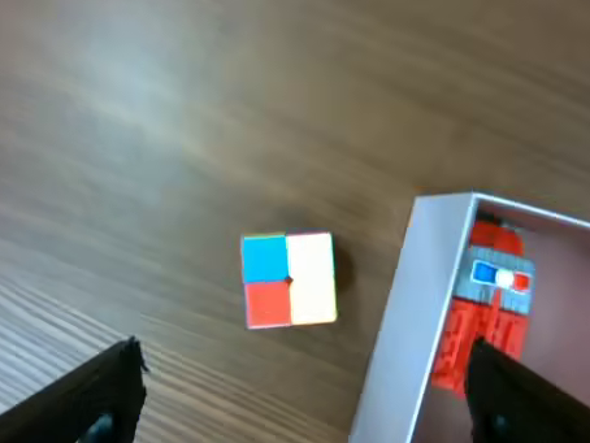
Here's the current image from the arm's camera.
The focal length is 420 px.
The cube at <287, 259> is roughly 2.1 inches across.
Along the camera's viewing axis, the cube at <287, 259> is 9.7 inches out.
